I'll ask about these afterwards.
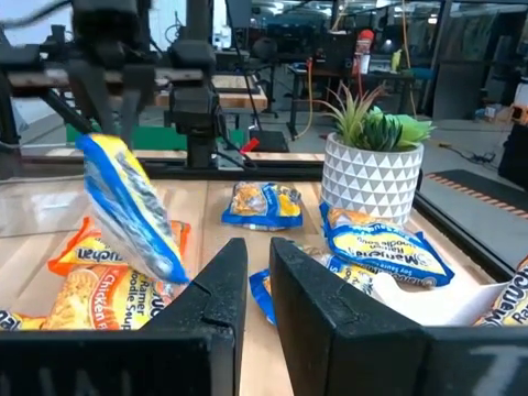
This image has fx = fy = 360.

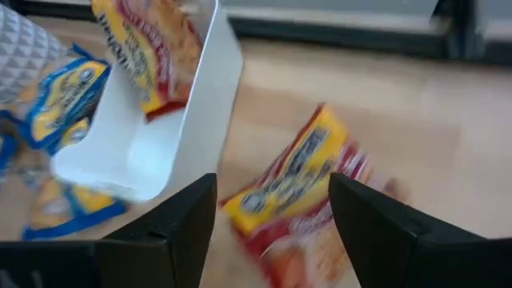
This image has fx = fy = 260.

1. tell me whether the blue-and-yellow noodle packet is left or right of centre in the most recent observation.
Left.
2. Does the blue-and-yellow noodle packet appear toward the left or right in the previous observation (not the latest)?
Right.
